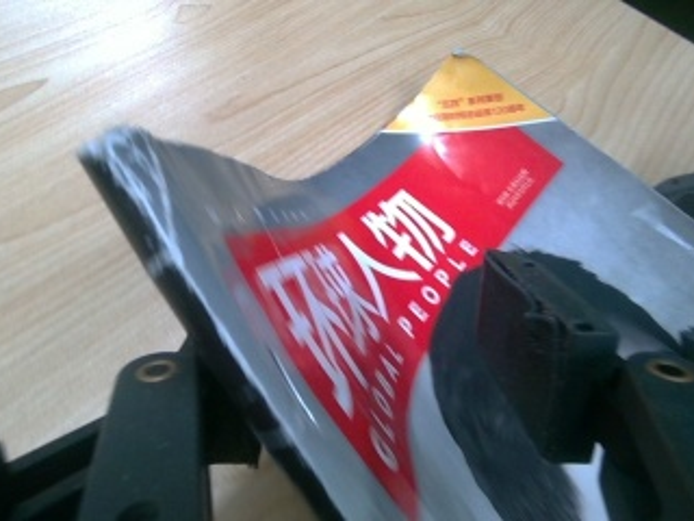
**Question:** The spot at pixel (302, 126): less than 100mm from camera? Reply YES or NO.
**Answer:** NO

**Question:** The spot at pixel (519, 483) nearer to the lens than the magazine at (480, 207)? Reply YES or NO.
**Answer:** YES

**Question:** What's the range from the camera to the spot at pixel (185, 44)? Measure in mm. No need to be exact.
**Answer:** Roughly 201mm

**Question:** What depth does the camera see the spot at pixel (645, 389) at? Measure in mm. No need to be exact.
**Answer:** Roughly 64mm

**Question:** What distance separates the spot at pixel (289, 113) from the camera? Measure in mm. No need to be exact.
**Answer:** Roughly 193mm

